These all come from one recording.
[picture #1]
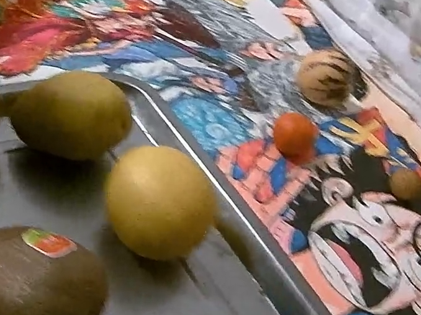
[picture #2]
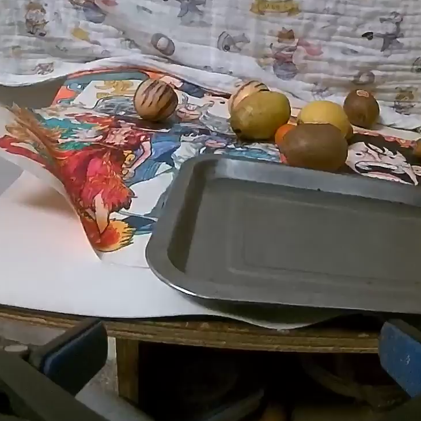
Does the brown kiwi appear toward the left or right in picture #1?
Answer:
Left.
